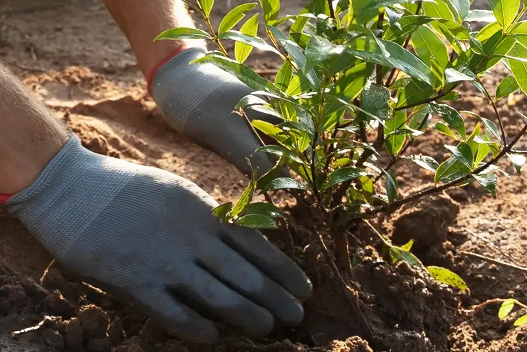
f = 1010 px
Compute the depth of the gray gardening glove at (x=159, y=246) in camera coordinates. [centimeters] Just the number.
74.3
Give the depth of point (x=446, y=51) relative to the camera. [centimeters] Just the number.
59.5
Point (x=186, y=104) or point (x=31, y=54): which one is farther away from the camera?
point (x=31, y=54)
Quick check: how far is the gray gardening glove at (x=159, y=246) from point (x=446, y=51) (centimeters)? Just the number.
27.1
How much distance lies between point (x=31, y=54) and point (x=186, y=104), point to point (centimeters)? Just the number.
35.7
Depth of point (x=23, y=30) from the viewer (centimeters)? Just the number.
121.0
